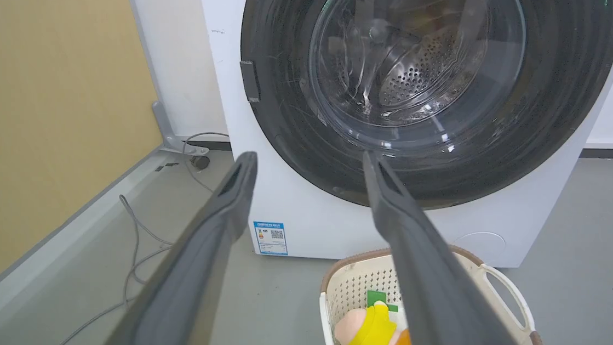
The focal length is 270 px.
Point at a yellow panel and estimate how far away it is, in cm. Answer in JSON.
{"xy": [38, 117], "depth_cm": 64.6}
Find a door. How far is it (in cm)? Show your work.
Location: (564, 90)
Endpoints: (244, 81), (604, 81)
Size in the image = 604 - 244 = 360 px
Physical size ≈ 48.8 cm
Distance from the camera = focal length × physical size / size in the image = 270 × 48.8 / 360 = 36.6 cm
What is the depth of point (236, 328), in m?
0.55
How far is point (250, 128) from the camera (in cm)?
47.7
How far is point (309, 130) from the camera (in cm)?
44.9
